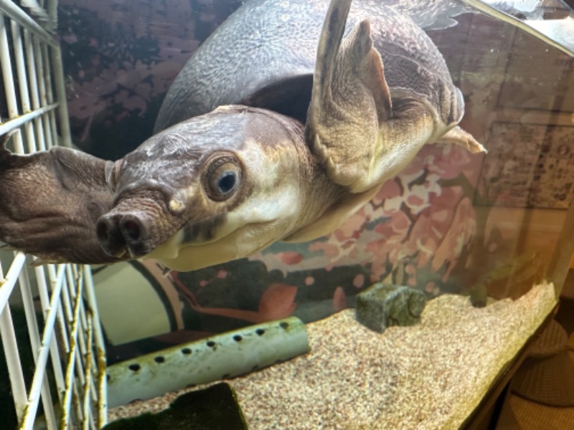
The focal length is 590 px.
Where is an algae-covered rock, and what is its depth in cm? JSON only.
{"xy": [389, 306], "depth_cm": 83.0}
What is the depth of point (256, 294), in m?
0.800
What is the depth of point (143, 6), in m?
0.493
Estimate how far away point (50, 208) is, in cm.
29.0
